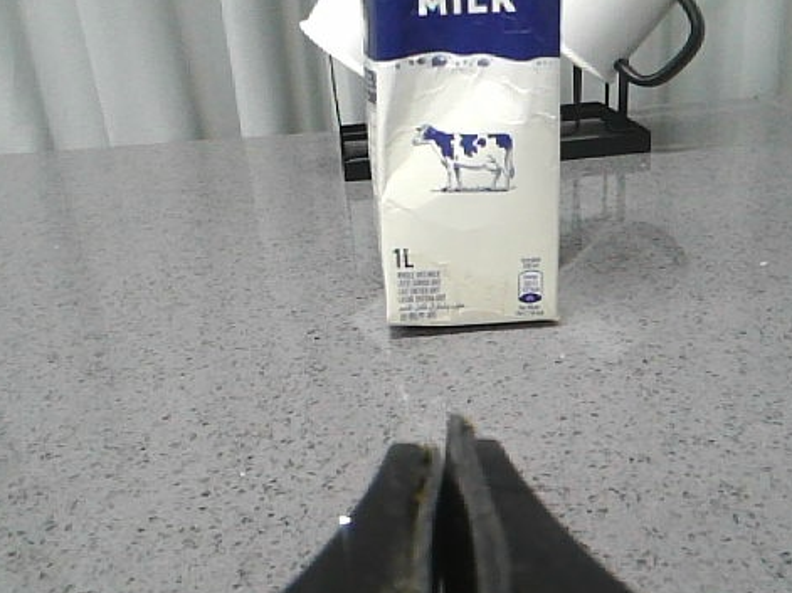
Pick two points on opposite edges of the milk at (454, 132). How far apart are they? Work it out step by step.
Actual span: about 7.3 cm
Opposite edges: (369, 132), (559, 132)
Span in the image = 559 - 369 = 190 px
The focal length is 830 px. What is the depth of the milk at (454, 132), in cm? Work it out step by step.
Distance from the camera = focal length * actual span / span in the image = 830 * 7.3 / 190 = 31.9 cm
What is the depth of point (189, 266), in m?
0.446
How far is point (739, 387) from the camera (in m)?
0.299
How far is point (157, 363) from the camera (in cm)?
34.1
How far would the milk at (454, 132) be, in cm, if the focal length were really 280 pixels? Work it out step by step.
Distance from the camera = focal length * actual span / span in the image = 280 * 7.3 / 190 = 10.8 cm
